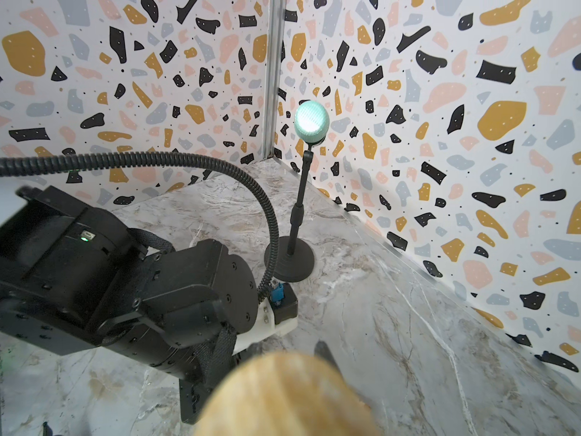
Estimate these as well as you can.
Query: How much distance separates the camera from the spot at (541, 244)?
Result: ~434 mm
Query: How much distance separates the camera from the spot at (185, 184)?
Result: ~764 mm
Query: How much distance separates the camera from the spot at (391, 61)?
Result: ~507 mm
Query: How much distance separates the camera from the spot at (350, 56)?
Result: ~565 mm
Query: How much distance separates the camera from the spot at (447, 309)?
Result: ~524 mm
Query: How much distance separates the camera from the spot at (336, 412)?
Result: ~71 mm
